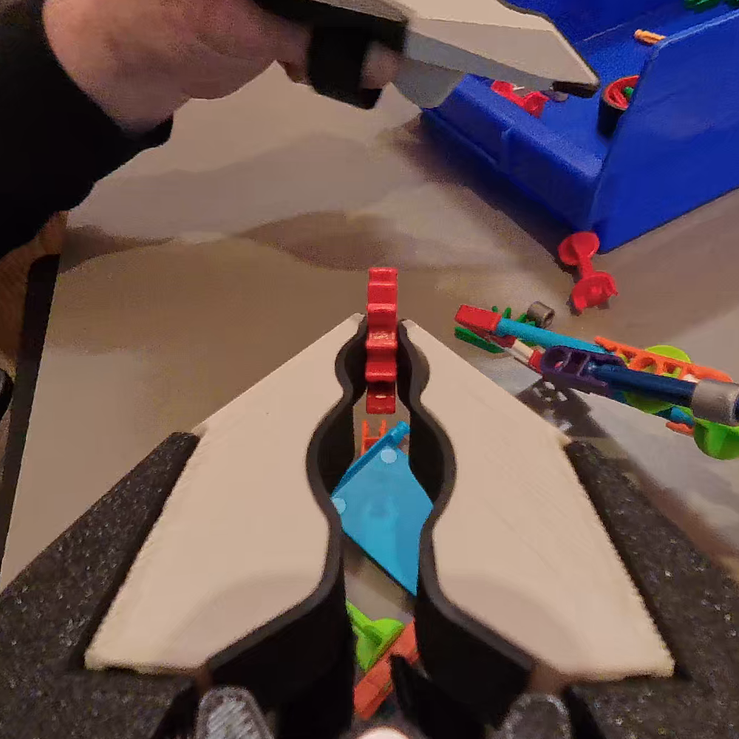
**Distance of the surface at x=31, y=109 from the lens, in cm? Just the number.**
28

**Need the closer of the surface at x=248, y=90 and the surface at x=441, y=300 to the camera.**
surface at x=441, y=300

**i need the depth for the surface at x=279, y=291
Measure in cm. Just the number.**
32

**The surface at x=595, y=636 — depth, in cm? Just the number.**
6

**need distance the surface at x=707, y=81 to the surface at x=441, y=300
Measure in cm. Just the number.**
14

**what is distance between the surface at x=279, y=291 and the surface at x=595, y=636
Measure in cm. Just the number.**
27

**Give the 3D distance separating the surface at x=31, y=109 and the surface at x=248, y=90. Measure in cm. Just the number.**
23

